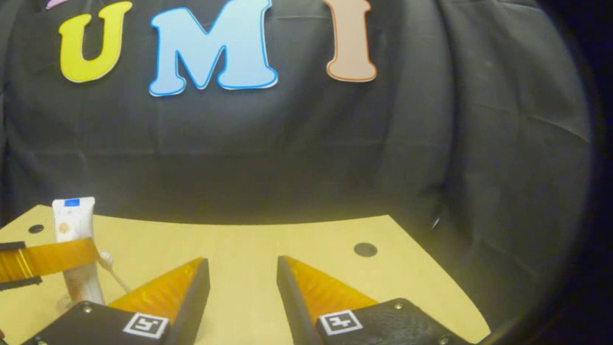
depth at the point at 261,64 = 52.4 cm
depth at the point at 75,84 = 42.6 cm
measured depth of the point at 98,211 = 54.4 cm
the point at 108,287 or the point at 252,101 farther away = The point at 252,101
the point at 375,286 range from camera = 36.9 cm
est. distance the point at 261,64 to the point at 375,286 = 60.5 cm
